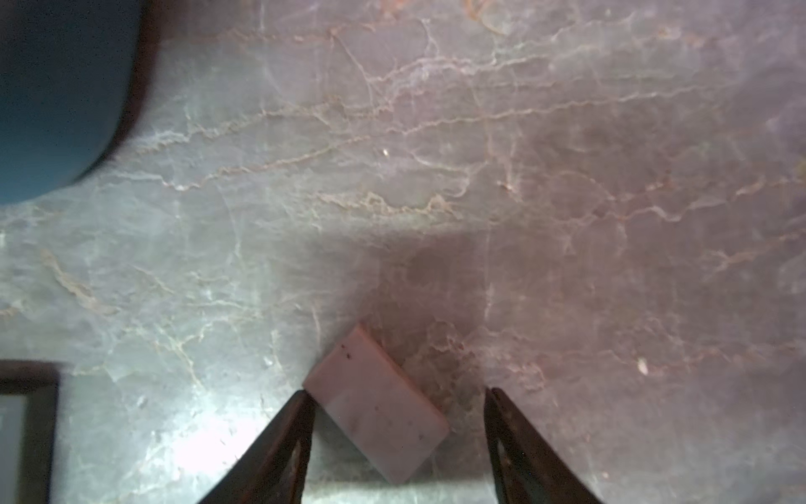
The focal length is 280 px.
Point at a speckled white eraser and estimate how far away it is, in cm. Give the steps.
Pixel: (357, 384)
Endpoints: (329, 353), (425, 459)
Apparent size = √((425 - 329)² + (459 - 353)²) = 143 px
True size ≈ 4.4 cm
Depth = focal length · true size / apparent size = 280 · 4.4 / 143 = 8.6 cm
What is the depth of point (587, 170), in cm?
10.7
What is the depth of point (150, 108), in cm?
9.9
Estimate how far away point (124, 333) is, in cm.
9.7
